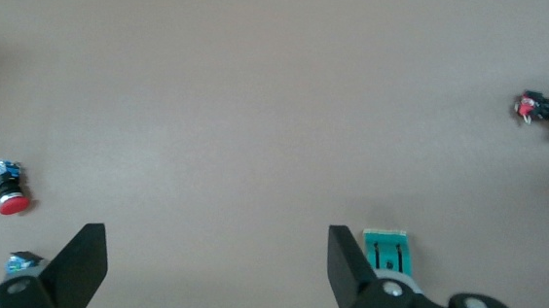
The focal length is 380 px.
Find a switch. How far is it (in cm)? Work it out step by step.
Location: (386, 250)
Edge pixels: (387, 230), (387, 269)
Apparent size = 269 - 230 = 39 px
Actual size ≈ 3.9 cm
Depth = focal length * actual size / apparent size = 380 * 3.9 / 39 = 38.0 cm
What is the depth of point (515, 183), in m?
0.41
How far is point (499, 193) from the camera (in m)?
0.41
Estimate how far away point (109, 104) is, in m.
0.56
